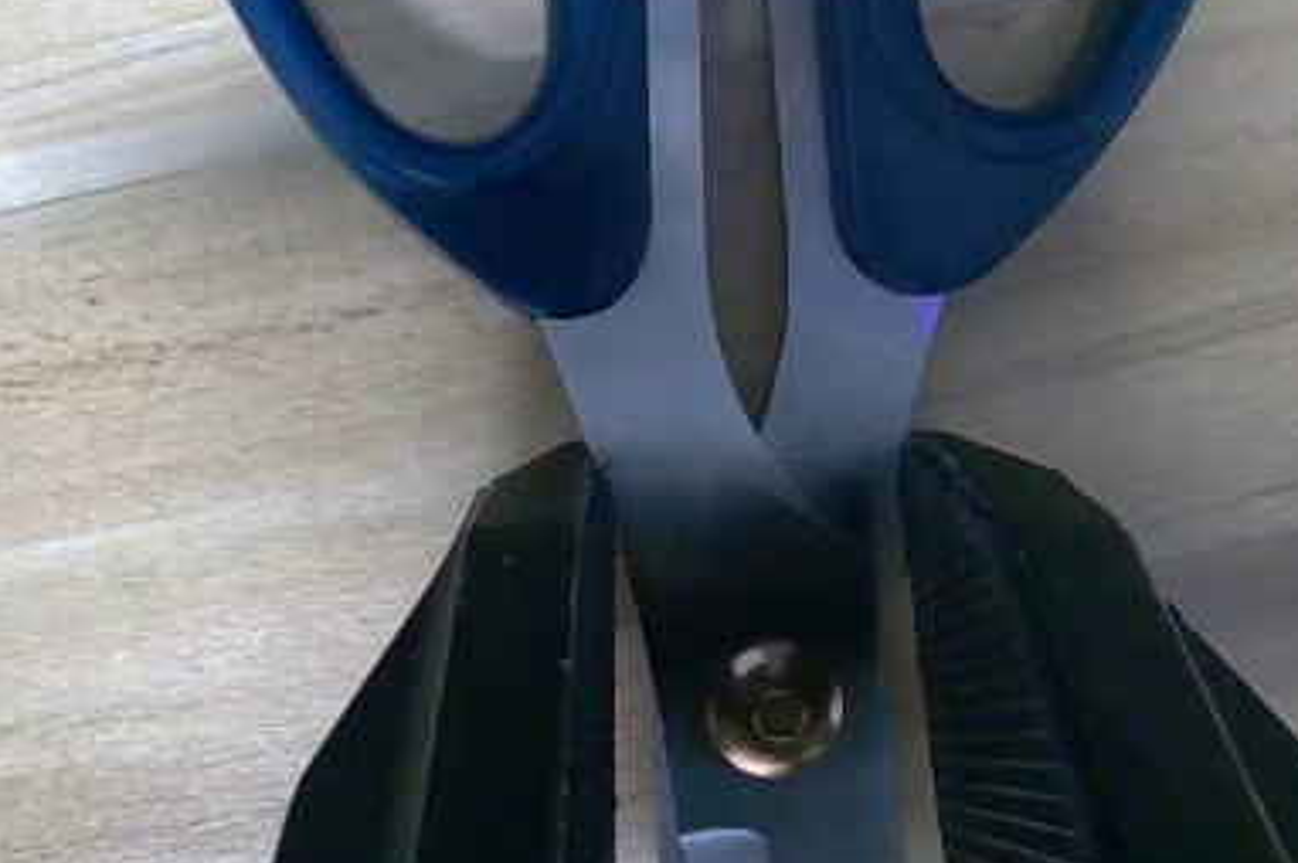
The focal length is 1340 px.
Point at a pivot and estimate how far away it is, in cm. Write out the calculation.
Location: (769, 711)
Edges: (774, 640), (774, 776)
Span in the image = 776 - 640 = 136 px
Actual span ≈ 1.0 cm
Depth = focal length * actual span / span in the image = 1340 * 1.0 / 136 = 9.9 cm
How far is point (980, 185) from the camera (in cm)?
9.6
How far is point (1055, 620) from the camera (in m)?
0.071
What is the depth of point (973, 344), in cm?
10.6
